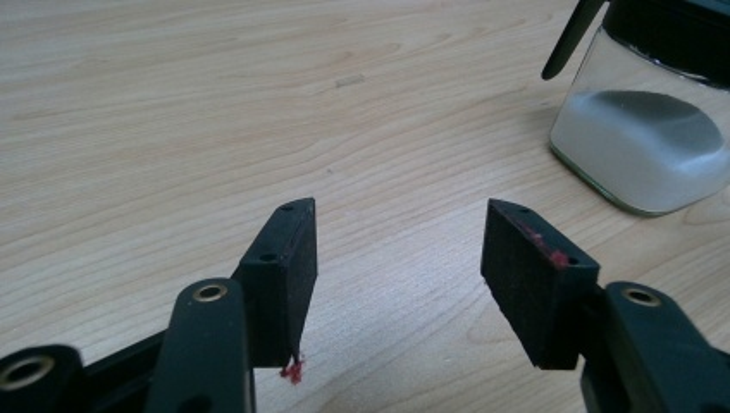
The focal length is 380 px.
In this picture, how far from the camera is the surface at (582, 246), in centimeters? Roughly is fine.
17 centimeters.
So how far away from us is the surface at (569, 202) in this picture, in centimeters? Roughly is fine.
18 centimeters.
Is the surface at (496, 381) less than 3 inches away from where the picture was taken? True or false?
False.
